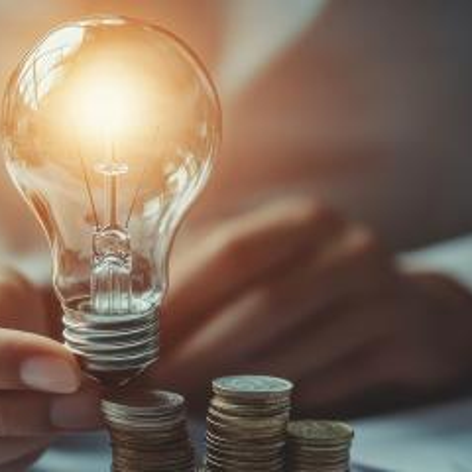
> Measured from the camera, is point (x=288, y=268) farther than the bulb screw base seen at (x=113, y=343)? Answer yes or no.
yes
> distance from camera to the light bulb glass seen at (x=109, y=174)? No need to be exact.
449 mm
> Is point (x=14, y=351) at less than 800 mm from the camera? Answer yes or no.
yes
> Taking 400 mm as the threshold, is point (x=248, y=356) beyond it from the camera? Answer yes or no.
yes
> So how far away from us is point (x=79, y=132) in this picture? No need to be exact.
435 mm
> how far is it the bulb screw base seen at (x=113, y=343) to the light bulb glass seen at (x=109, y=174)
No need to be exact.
60 mm
